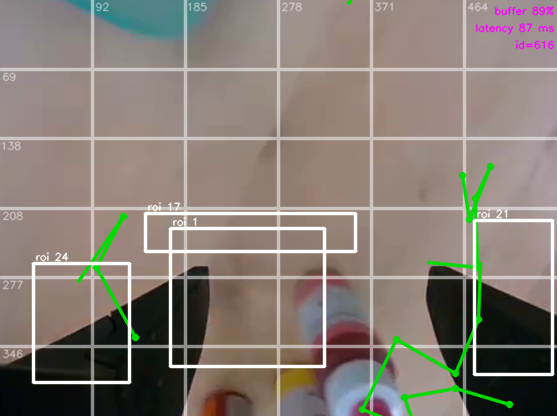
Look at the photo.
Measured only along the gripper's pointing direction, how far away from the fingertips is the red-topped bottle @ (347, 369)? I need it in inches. 1.4 inches
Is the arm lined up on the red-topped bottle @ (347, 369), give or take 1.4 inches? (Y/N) N
